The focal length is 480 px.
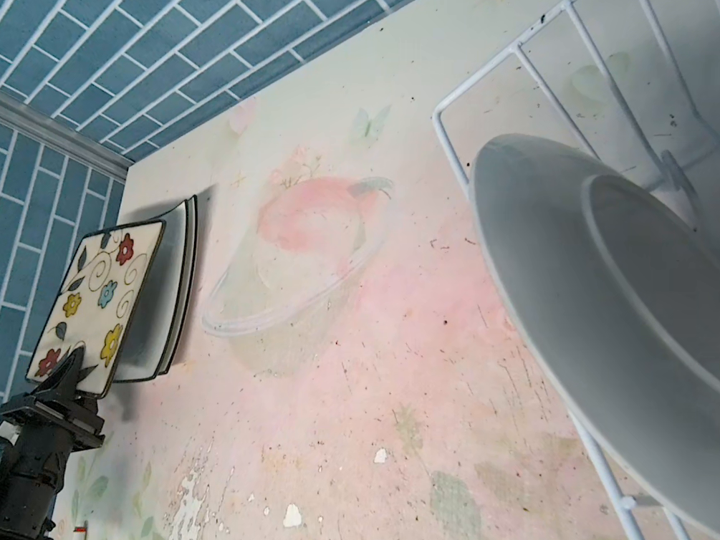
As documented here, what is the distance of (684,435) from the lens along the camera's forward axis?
0.541 ft

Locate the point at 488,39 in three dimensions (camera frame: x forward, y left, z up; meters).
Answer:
(0.430, -0.101, 0.175)

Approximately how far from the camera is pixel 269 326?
1.586 feet

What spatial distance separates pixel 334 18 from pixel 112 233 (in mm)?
381

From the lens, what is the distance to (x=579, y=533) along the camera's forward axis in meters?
0.28

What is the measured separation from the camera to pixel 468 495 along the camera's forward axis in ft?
1.06

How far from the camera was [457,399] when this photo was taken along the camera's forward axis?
1.141 ft

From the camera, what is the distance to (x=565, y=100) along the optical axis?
1.228ft

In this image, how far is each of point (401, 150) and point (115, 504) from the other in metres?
0.52

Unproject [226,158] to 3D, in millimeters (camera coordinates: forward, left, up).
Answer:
(629, 178, 135)

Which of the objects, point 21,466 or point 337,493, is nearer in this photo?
point 337,493

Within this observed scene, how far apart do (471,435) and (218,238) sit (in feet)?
1.24

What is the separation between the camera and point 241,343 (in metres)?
0.50

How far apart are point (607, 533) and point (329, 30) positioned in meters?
0.52

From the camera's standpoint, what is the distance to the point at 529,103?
389mm

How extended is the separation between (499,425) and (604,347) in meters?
0.17

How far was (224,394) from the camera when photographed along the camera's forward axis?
1.621ft

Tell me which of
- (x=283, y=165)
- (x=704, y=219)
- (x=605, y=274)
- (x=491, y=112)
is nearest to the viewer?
(x=605, y=274)

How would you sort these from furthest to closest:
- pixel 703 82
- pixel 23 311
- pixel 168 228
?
pixel 23 311, pixel 168 228, pixel 703 82

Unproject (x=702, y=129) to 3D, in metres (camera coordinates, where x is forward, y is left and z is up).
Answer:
(0.317, -0.194, 0.075)

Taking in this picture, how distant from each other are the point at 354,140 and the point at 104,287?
14.17 inches

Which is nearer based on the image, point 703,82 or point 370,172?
point 703,82

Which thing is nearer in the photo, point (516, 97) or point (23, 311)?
point (516, 97)
